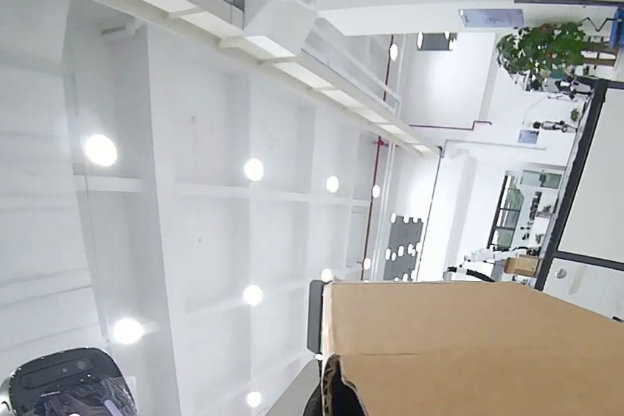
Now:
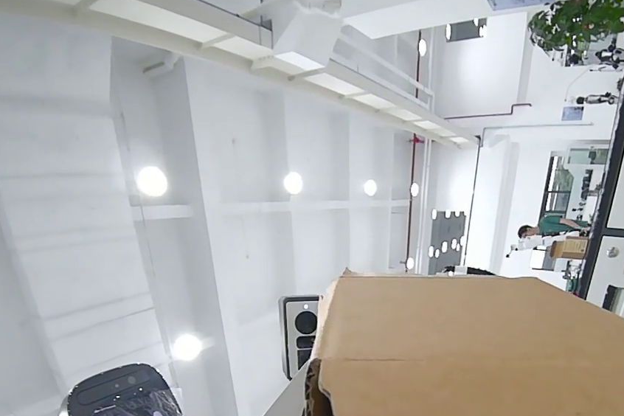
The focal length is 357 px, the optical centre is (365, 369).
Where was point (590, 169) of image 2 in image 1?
[539, 191]
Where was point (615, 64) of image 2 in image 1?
[571, 95]
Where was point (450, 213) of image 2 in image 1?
[408, 218]
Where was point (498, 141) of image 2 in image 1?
[458, 154]
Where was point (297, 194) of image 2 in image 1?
[257, 181]
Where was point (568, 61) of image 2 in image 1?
[529, 86]
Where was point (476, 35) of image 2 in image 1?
[446, 47]
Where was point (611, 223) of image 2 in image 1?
[561, 246]
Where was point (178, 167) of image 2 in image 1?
[130, 138]
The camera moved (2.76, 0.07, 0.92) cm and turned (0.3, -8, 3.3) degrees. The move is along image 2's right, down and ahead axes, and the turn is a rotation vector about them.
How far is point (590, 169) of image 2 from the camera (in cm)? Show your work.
In image 1: (539, 191)
Lens distortion: too large to triangulate
Depth ~ 552.8 cm
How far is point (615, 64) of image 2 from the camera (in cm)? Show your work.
In image 1: (571, 95)
Lens distortion: too large to triangulate
Depth ~ 478.7 cm
